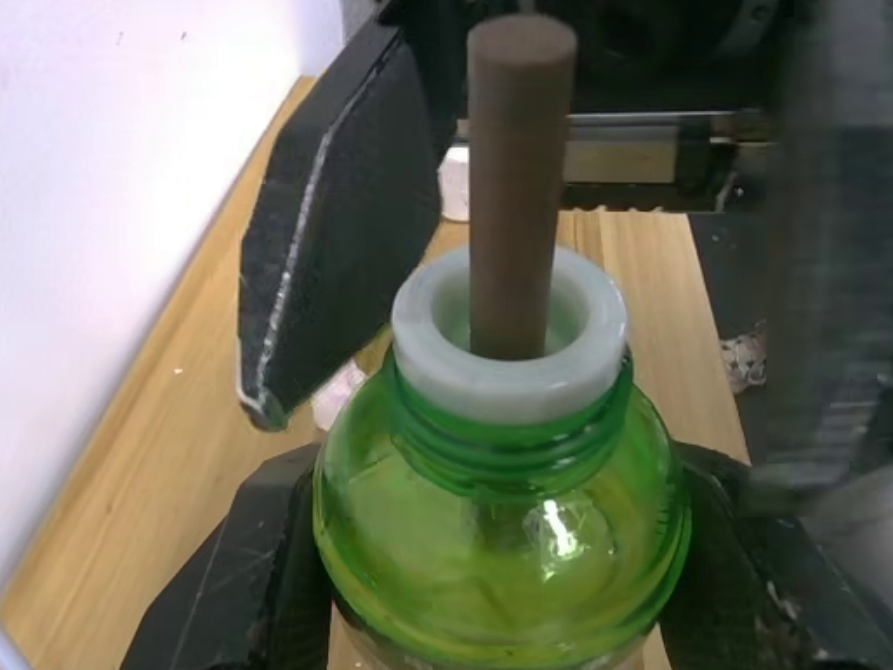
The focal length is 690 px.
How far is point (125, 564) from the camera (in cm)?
26.9
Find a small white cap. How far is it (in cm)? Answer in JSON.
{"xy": [508, 393], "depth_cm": 5.6}
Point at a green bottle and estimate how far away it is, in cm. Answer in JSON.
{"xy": [504, 514], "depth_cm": 6.4}
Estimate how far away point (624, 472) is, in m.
0.07
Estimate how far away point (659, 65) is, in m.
0.10
